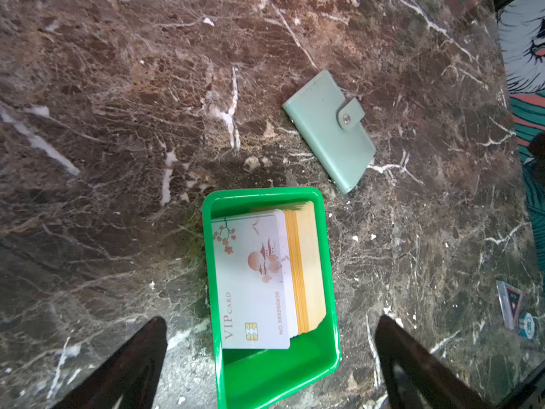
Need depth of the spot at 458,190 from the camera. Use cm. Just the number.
36.4
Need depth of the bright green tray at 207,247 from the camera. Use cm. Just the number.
14.2
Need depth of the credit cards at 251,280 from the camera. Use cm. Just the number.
16.7
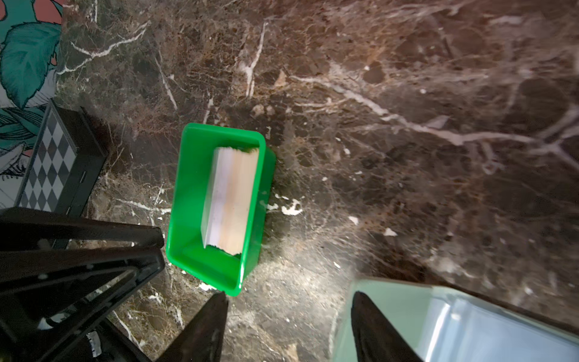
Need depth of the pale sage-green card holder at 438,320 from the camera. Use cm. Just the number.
14.1
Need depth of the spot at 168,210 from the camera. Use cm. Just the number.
26.8
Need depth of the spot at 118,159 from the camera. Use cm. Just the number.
31.6
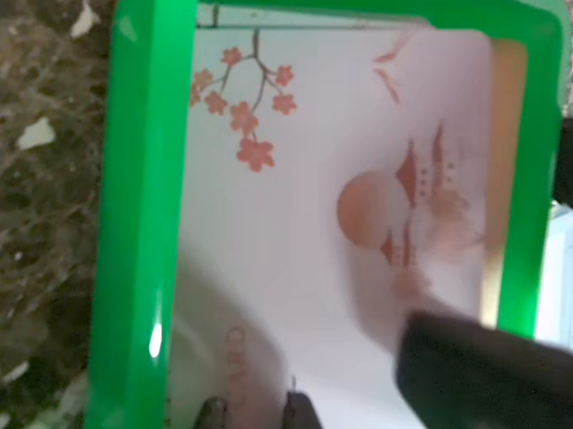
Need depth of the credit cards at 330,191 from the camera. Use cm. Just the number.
9.5
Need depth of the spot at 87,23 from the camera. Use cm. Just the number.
9.2
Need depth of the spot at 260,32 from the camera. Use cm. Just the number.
8.7
